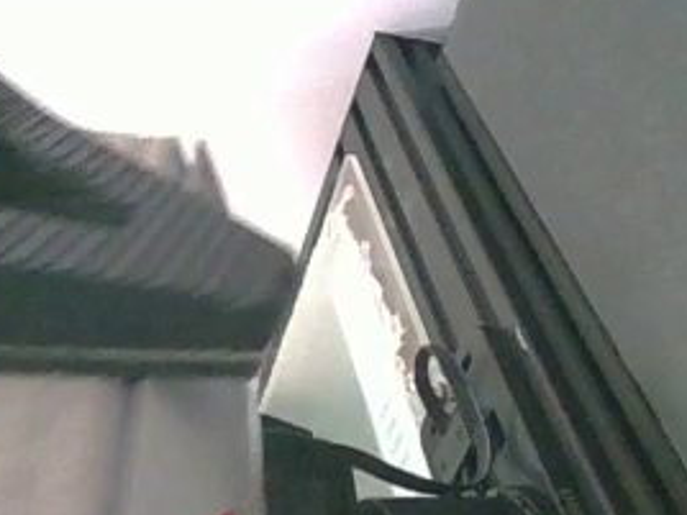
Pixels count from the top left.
Seen from the camera, the spot at (221, 513) lies at a depth of 0.075 m.
The range from the camera to the spot at (626, 75) is 0.334 m.
From where the picture was taken, the spot at (537, 472) is about 0.335 m away.
The depth of the spot at (352, 178) is 0.560 m.
As for the spot at (152, 400) and the spot at (511, 413), the farther away is the spot at (511, 413).
In this image, the depth of the spot at (496, 124) is roughly 0.417 m.
The estimated distance from the spot at (221, 513) to the spot at (626, 75) is 0.289 m.
